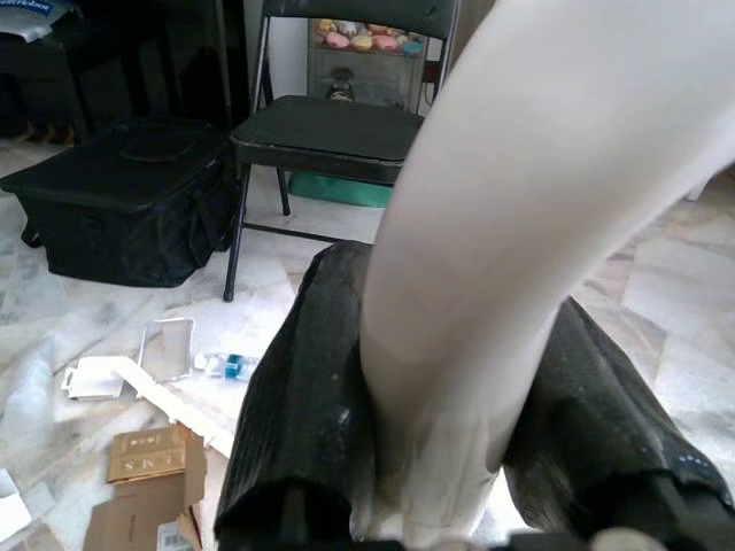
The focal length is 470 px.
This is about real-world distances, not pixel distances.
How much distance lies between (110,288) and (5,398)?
31.1cm

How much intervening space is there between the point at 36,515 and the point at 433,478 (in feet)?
2.913

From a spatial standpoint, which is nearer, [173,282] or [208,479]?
[208,479]

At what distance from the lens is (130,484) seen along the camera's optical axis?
0.739 m

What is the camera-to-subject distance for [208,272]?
1.171 metres

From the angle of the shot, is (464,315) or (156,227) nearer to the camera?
(464,315)

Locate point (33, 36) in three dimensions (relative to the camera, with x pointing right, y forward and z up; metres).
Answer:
(-0.787, 1.099, 0.541)

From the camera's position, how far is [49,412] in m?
0.836

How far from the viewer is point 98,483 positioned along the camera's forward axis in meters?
0.748

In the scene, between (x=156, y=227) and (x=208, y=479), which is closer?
(x=208, y=479)

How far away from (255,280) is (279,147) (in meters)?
0.403

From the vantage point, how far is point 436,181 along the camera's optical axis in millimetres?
69

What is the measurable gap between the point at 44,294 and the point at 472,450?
1244 millimetres

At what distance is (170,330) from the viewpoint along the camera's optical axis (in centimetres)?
100.7

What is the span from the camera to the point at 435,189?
69 millimetres

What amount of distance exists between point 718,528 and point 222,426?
0.869 m

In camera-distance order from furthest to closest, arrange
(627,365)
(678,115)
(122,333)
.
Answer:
(122,333) → (627,365) → (678,115)

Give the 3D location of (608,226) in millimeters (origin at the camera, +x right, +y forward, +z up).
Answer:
(35, 67, 6)

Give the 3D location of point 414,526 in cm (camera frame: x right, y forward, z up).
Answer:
(0.7, 7.4, -4.2)

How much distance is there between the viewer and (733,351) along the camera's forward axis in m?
1.138

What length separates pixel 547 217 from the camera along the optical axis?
64 millimetres

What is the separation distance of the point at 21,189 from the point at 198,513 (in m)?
0.756

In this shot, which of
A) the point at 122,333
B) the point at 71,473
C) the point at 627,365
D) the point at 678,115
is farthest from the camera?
the point at 122,333
